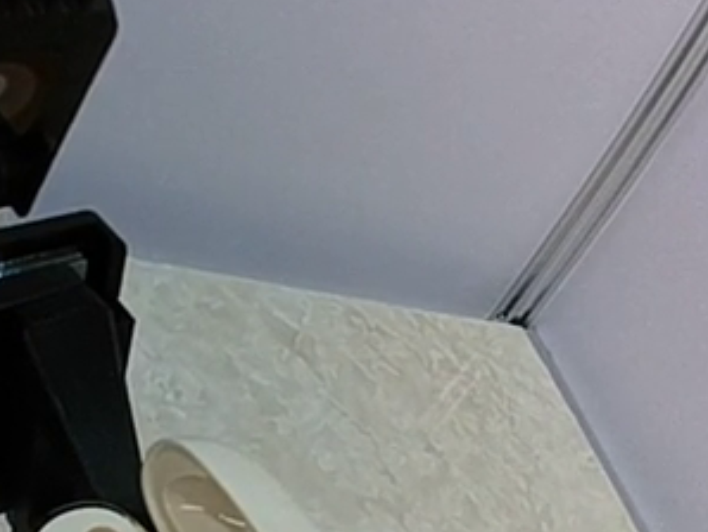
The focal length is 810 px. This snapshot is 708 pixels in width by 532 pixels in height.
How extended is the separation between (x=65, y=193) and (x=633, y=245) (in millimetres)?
538

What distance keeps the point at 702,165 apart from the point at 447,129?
0.249 m

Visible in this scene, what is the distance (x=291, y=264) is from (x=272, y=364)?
0.570ft

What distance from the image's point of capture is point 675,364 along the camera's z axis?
0.712 m

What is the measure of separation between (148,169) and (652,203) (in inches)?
18.93

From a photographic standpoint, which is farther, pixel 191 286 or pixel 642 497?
pixel 642 497

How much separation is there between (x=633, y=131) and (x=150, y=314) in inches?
19.82

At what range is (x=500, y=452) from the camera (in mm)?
659

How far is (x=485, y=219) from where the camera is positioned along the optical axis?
2.666 feet

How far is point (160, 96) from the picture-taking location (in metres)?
0.606

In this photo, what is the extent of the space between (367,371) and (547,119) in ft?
0.974

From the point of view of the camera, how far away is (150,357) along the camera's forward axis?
0.551m

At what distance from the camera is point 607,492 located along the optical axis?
68.7 cm

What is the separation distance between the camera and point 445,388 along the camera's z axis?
0.694 meters

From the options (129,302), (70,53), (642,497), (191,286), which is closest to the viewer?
(70,53)

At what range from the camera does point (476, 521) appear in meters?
0.582

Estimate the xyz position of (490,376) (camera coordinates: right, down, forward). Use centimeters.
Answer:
(12.7, 10.2, 74.2)

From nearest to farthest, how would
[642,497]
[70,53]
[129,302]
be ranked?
[70,53] → [129,302] → [642,497]

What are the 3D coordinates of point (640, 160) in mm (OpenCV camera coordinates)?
(292, -104, 785)

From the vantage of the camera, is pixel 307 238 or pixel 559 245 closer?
pixel 307 238

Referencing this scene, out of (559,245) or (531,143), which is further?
(559,245)

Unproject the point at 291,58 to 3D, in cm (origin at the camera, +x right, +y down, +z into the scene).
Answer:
(-4.8, -16.3, 62.3)

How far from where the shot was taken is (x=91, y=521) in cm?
11.5
